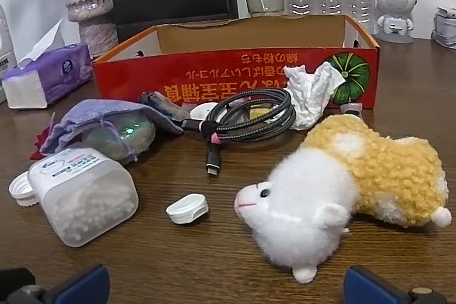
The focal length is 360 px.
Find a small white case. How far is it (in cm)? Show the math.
Pixel: (186, 209)
Endpoints: (170, 220), (206, 199)
Apparent span = sqrt((206 - 170)**2 + (220 - 199)**2) = 42 px
Actual span ~ 2.8 cm
Distance from the camera = focal length * actual span / apparent span = 360 * 2.8 / 42 = 24.0 cm
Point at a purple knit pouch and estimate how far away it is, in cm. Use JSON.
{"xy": [101, 119], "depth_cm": 27.7}
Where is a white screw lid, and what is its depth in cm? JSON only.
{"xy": [22, 190], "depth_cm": 28.5}
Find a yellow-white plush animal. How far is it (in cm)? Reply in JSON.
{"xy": [348, 187], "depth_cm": 19.9}
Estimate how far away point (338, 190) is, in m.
0.194
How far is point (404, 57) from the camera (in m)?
0.554
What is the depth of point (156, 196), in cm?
28.5
